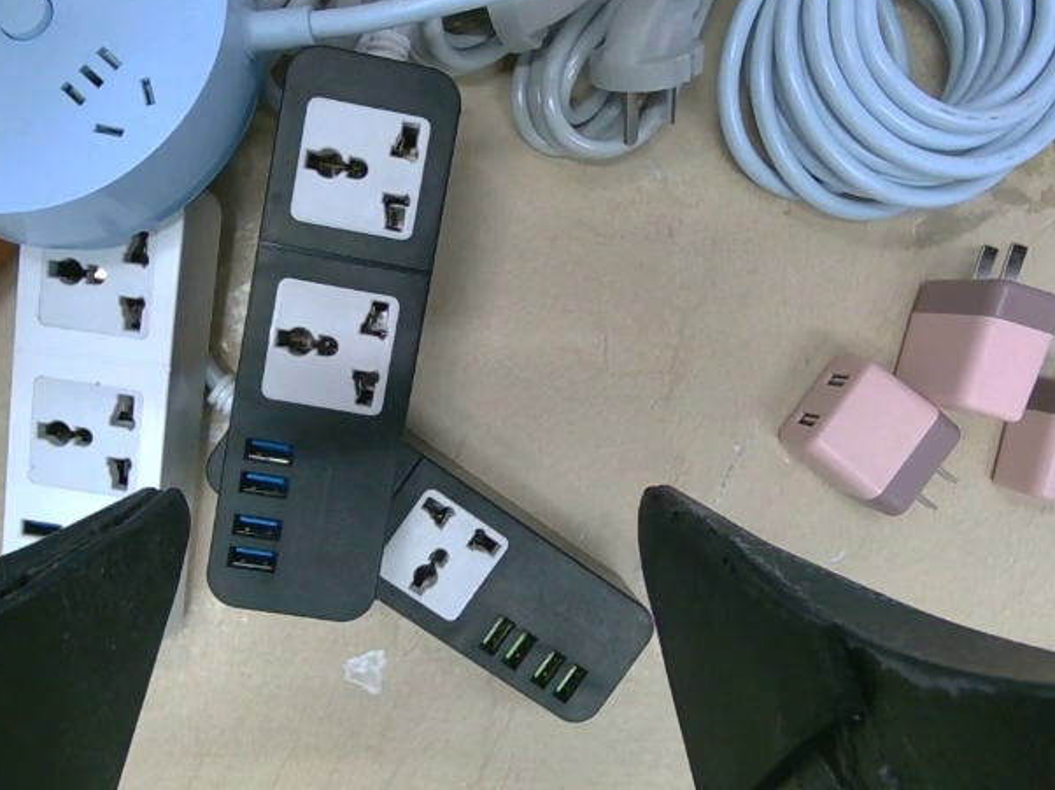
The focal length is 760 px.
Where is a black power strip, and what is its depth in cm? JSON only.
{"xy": [368, 119], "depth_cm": 20.5}
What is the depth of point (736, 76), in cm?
25.0
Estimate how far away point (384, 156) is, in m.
0.207
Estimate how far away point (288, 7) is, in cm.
22.3
